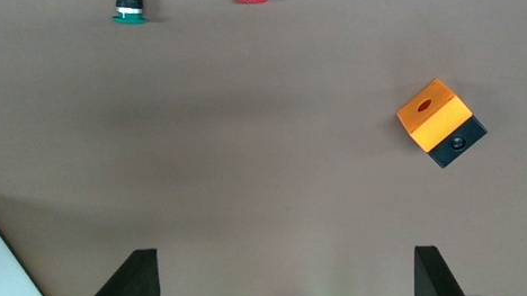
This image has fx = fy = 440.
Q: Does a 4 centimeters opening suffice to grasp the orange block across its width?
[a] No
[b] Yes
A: a
